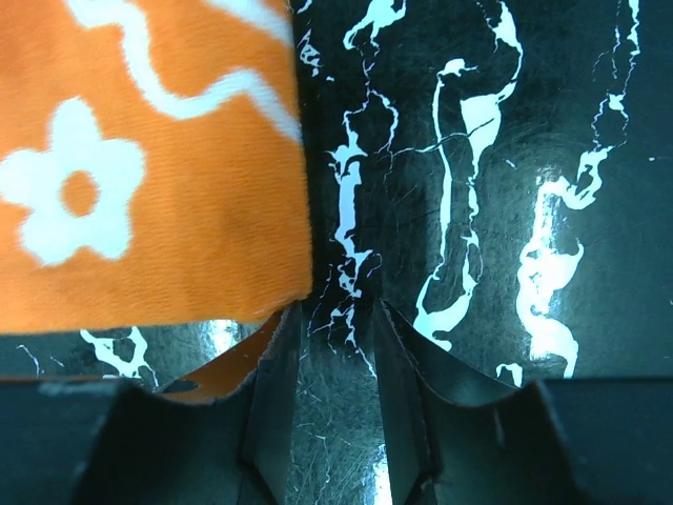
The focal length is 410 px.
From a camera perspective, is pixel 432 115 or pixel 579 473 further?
pixel 432 115

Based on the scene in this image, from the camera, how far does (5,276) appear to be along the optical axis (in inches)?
5.34

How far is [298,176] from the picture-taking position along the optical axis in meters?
0.133

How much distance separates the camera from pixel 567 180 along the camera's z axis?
0.475ft

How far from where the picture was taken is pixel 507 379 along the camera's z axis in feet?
0.535

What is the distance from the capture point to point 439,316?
157mm

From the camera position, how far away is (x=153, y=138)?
0.411 ft

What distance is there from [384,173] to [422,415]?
9.8 centimetres

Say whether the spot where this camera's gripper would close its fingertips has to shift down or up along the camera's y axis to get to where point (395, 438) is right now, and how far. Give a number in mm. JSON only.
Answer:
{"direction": "down", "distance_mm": 22}

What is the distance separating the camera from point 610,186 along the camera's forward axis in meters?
0.145

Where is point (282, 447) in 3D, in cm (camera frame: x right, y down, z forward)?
(-1.5, 4.8, 10.3)

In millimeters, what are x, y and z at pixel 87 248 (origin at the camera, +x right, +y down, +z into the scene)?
(-82, -3, 133)

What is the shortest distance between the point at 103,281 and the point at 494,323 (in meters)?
0.140

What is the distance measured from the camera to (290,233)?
13.4 centimetres

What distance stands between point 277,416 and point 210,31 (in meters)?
0.108

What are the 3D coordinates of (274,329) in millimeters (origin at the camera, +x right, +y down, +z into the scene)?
(-18, 20, 111)

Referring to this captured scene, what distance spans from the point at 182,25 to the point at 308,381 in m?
0.130

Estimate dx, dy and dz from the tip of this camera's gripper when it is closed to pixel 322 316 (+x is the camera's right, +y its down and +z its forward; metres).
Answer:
(-0.005, 0.003, 0.009)

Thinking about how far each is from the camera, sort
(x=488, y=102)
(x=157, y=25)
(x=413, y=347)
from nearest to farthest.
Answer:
1. (x=413, y=347)
2. (x=157, y=25)
3. (x=488, y=102)

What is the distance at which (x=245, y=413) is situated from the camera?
0.210ft

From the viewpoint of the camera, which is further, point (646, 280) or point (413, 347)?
point (646, 280)

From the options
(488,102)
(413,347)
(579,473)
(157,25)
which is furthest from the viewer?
(488,102)

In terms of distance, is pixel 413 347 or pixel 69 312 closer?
pixel 413 347

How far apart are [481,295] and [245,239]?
0.089 meters

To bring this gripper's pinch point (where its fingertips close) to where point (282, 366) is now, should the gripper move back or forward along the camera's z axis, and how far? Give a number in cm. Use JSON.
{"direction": "back", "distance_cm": 4.9}

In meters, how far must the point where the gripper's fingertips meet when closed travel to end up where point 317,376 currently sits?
0.033

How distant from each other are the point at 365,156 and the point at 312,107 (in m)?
0.024
